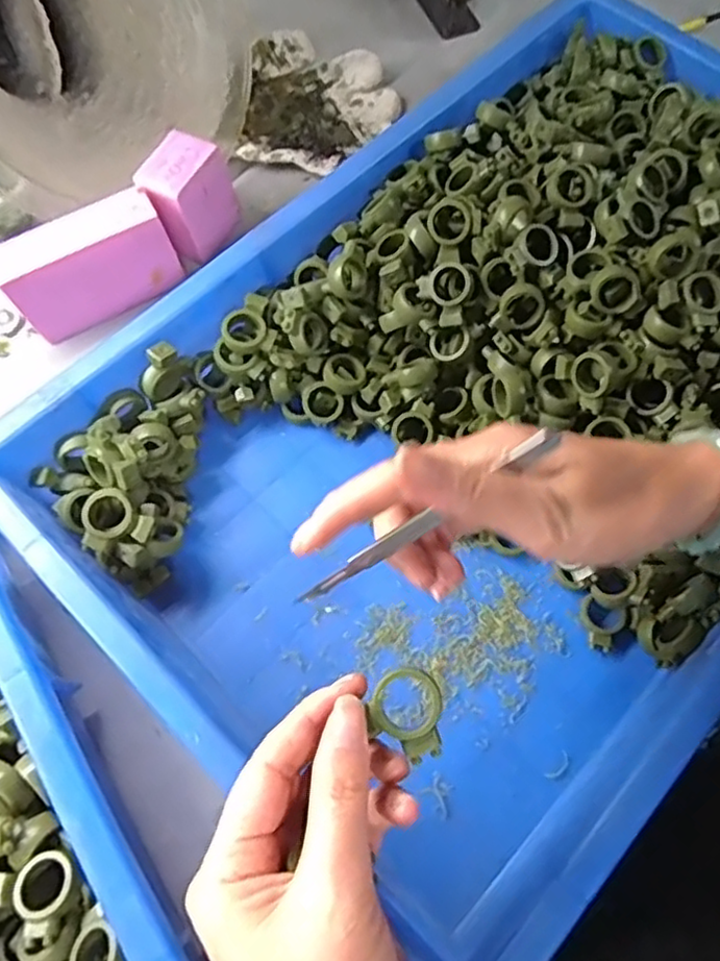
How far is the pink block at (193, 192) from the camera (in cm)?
48.2
